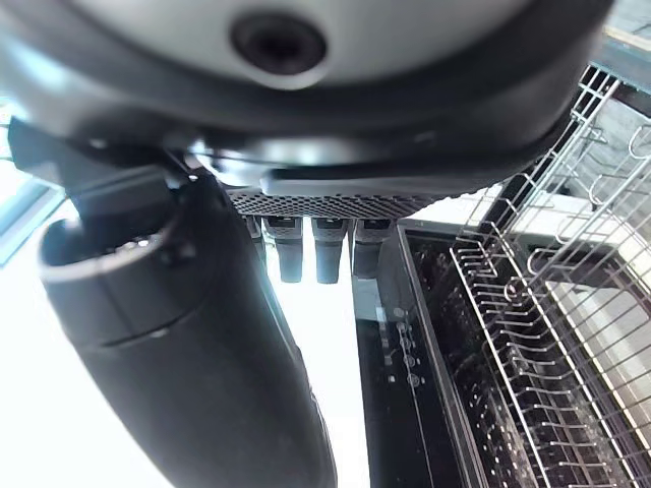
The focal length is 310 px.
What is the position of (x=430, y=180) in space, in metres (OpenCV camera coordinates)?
(0.021, -0.015, 0.061)

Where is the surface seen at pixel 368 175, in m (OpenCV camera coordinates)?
(0.009, -0.016, 0.060)

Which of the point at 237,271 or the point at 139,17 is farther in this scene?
the point at 237,271

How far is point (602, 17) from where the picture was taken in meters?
0.042

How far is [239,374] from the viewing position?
63 millimetres

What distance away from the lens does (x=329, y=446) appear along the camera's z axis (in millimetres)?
88

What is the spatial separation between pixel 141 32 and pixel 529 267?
63.5 cm

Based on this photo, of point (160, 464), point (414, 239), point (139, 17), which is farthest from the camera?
point (414, 239)

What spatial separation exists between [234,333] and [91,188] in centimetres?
3.6

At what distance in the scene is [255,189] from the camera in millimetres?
82

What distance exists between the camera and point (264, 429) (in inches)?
2.70

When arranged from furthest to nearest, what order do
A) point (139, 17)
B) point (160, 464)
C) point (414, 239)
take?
point (414, 239), point (160, 464), point (139, 17)

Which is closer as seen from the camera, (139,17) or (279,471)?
(139,17)

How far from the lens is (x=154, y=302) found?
52 millimetres

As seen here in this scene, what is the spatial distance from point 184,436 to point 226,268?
0.034m

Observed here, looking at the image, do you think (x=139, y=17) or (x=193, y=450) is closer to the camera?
(x=139, y=17)

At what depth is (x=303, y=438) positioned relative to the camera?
3.01 inches

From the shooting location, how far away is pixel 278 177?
6.2cm

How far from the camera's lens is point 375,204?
0.090 metres

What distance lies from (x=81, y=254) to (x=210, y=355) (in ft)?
0.093

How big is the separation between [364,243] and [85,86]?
0.406ft

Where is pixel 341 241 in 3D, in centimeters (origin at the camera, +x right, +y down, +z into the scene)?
(0.8, -0.7, 15.6)

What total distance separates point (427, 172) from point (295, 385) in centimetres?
5.7
